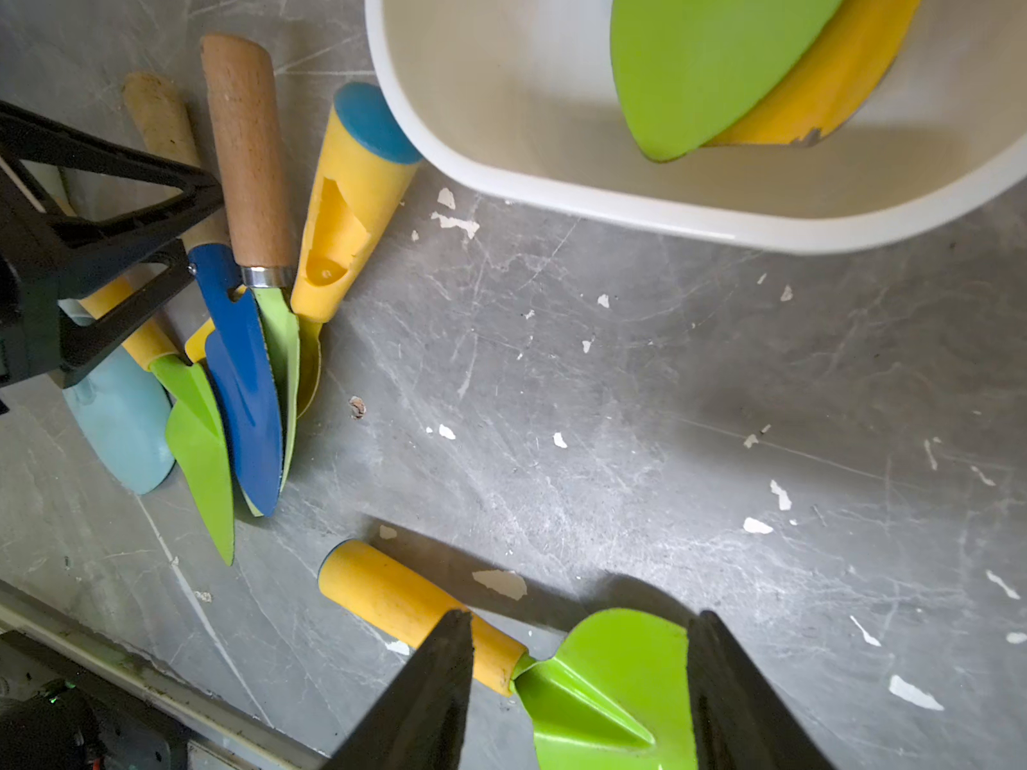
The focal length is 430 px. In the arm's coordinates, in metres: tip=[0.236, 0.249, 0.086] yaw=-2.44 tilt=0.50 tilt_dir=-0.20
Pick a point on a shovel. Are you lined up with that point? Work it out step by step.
Shovel: at (604, 699)
Spot straight below the gripper: (633, 507)
Error right in the image ≈ -0.006 m
Error up in the image ≈ -0.059 m
Image right, in the arm's axes = (cos(yaw), sin(yaw)) = (cos(-2.44), sin(-2.44)) = (-0.764, -0.645)
Image up, in the arm's axes = (-sin(yaw), cos(yaw)) = (0.645, -0.764)
Move = error right · image right + error up · image up = -0.006 · (-0.764, -0.645) + (-0.059) · (0.645, -0.764) = (-0.033, 0.049) m
Goal = tip + move = (0.236, 0.249) + (-0.033, 0.049) = (0.203, 0.298) m
Length of the move = √((-0.033)² + 0.049²) = 0.059 m
Lined up (within 0.02 m)? 0.059 ≥ 0.02, so no
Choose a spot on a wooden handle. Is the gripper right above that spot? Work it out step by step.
Wooden handle: at (240, 84)
Spot straight below the gripper: (633, 507)
Error right in the image ≈ -0.150 m
Error up in the image ≈ 0.153 m
Image right, in the arm's axes = (cos(yaw), sin(yaw)) = (cos(-2.44), sin(-2.44)) = (-0.764, -0.645)
Image up, in the arm's axes = (-sin(yaw), cos(yaw)) = (0.645, -0.764)
Move = error right · image right + error up · image up = -0.150 · (-0.764, -0.645) + 0.153 · (0.645, -0.764) = (0.213, -0.020) m
Goal = tip + move = (0.236, 0.249) + (0.213, -0.020) = (0.449, 0.229) m
Length of the move = √(0.213² + (-0.020)²) = 0.214 m
Lined up (within 0.02 m)? 0.214 ≥ 0.02, so no
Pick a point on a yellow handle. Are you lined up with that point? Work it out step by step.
Yellow handle: at (368, 584)
Spot straight below the gripper: (633, 507)
Error right in the image ≈ -0.110 m
Error up in the image ≈ -0.037 m
Image right, in the arm's axes = (cos(yaw), sin(yaw)) = (cos(-2.44), sin(-2.44)) = (-0.764, -0.645)
Image up, in the arm's axes = (-sin(yaw), cos(yaw)) = (0.645, -0.764)
Move = error right · image right + error up · image up = -0.110 · (-0.764, -0.645) + (-0.037) · (0.645, -0.764) = (0.060, 0.099) m
Goal = tip + move = (0.236, 0.249) + (0.060, 0.099) = (0.296, 0.348) m
Length of the move = √(0.060² + 0.099²) = 0.116 m
Lined up (within 0.02 m)? 0.116 ≥ 0.02, so no
